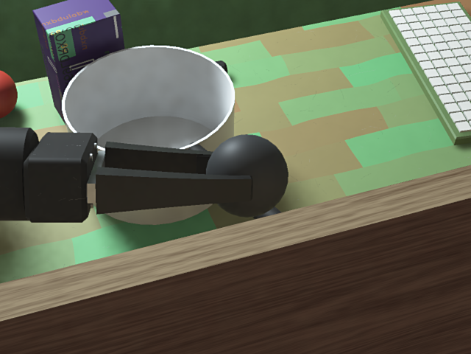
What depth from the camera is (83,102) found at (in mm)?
949

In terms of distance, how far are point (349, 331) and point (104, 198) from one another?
0.551 feet

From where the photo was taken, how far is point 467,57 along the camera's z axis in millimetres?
1102

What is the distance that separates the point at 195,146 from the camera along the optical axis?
0.832 m

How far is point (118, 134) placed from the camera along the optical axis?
1.012 meters

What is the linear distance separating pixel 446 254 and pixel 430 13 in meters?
0.854

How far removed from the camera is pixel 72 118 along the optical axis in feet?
3.027

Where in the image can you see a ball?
(255, 164)

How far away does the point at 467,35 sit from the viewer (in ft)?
3.757

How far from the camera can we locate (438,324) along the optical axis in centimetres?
45.2

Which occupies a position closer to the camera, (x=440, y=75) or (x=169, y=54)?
(x=169, y=54)

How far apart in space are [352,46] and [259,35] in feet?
0.464

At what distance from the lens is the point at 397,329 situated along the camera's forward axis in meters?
0.440

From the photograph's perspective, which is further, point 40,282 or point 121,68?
point 121,68

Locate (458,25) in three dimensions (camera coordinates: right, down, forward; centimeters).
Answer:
(33.6, -22.8, 115.9)

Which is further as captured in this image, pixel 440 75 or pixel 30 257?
pixel 440 75

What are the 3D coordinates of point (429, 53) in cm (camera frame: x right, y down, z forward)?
(28.0, -17.8, 111.0)

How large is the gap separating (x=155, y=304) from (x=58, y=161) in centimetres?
15.5
